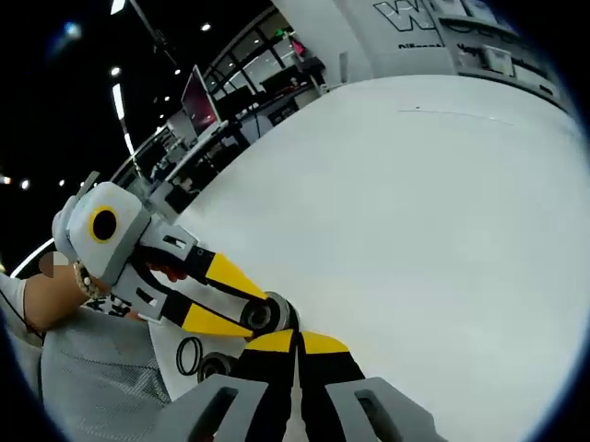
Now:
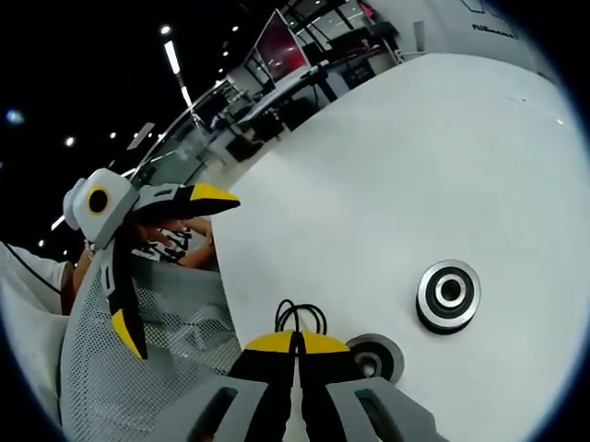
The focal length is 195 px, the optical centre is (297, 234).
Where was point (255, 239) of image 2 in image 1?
hidden
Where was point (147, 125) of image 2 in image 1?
[93, 174]
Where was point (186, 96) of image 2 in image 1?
[129, 143]
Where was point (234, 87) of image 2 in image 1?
[173, 134]
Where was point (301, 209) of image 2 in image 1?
hidden
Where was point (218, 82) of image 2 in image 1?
[158, 128]
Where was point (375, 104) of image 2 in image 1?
[269, 153]
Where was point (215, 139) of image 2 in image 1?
[155, 190]
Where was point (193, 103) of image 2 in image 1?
[135, 151]
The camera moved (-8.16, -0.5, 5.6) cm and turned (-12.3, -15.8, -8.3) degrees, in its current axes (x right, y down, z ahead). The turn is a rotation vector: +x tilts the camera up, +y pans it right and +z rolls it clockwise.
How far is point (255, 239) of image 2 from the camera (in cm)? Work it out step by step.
Same point in image 1: hidden, so can't triangulate
Depth by eye: about 25.3 cm
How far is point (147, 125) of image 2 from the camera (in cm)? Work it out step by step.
Same point in image 1: (93, 174)
Lens distortion: too large to triangulate
Depth by eye: about 307.6 cm
